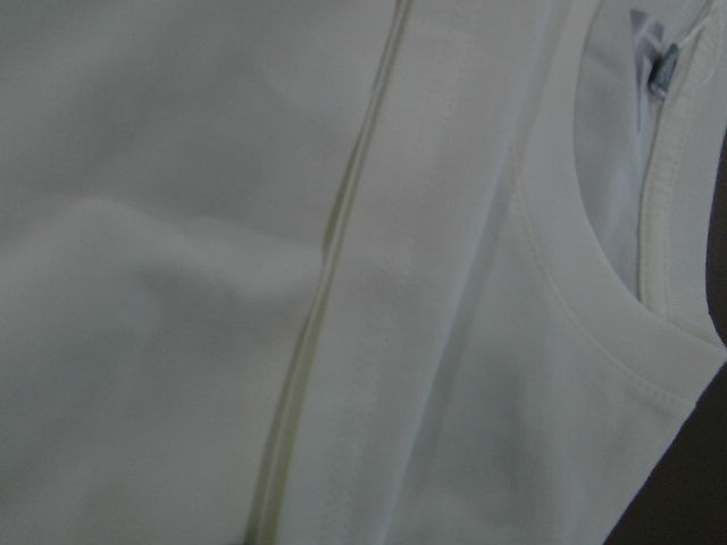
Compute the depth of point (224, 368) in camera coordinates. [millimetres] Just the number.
141

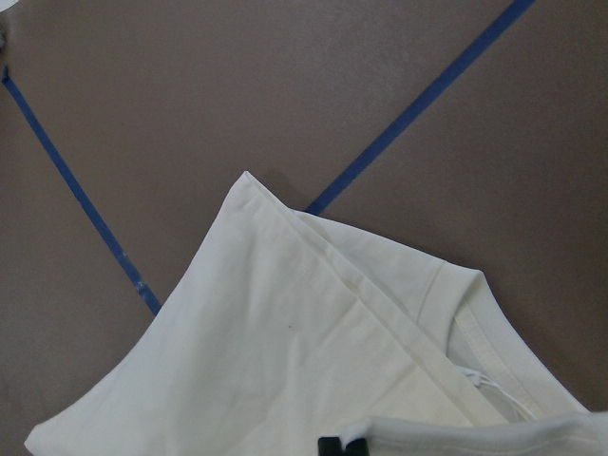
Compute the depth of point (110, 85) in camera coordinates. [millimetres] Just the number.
403

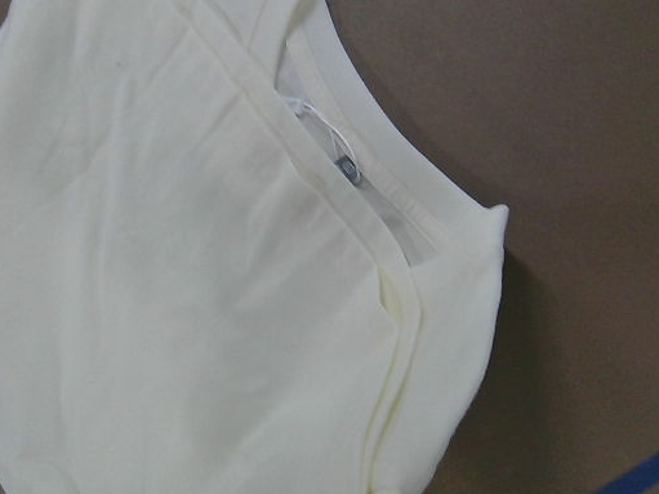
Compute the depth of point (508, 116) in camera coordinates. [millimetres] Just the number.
280

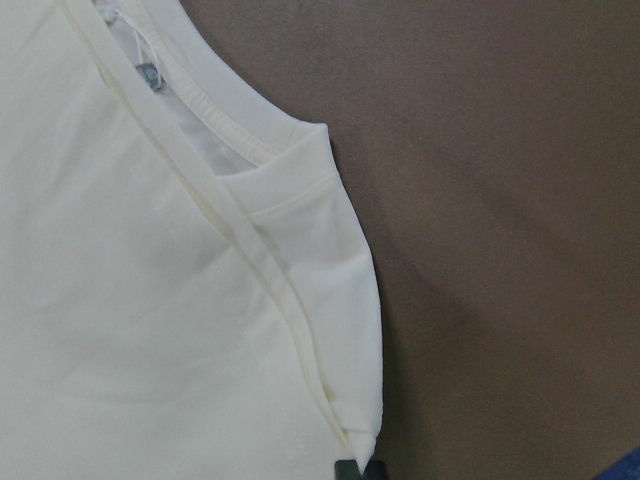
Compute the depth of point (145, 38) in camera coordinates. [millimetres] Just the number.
243

